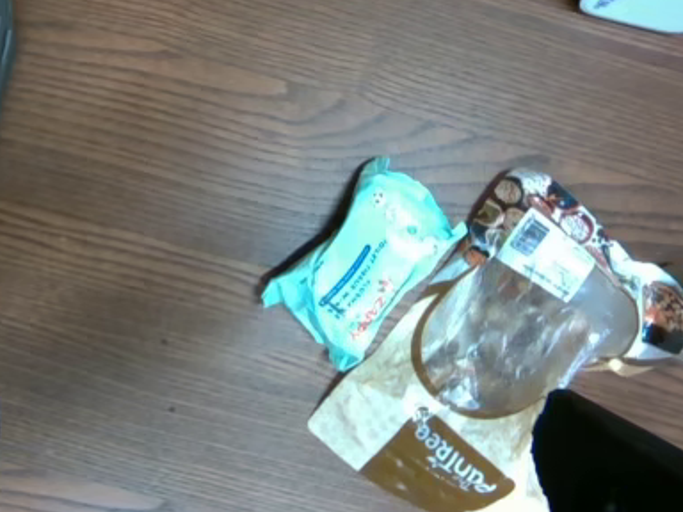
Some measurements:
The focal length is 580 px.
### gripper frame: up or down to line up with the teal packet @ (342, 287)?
down

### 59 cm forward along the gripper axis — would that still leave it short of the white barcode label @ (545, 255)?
no

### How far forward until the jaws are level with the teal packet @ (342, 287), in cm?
22.7 cm

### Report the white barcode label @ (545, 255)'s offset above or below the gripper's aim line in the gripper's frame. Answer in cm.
11.0 cm down

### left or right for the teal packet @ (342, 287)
right

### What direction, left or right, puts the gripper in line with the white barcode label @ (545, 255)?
right

